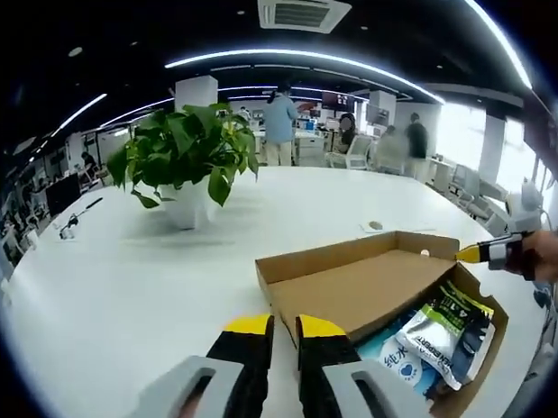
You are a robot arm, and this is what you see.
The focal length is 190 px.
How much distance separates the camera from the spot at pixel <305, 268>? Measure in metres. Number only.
0.283
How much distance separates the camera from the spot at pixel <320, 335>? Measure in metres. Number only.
0.073
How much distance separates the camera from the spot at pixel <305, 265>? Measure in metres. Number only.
0.282
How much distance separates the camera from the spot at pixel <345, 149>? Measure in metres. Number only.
2.443
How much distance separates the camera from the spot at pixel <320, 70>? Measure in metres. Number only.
3.852
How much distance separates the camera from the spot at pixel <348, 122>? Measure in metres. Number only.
2.376
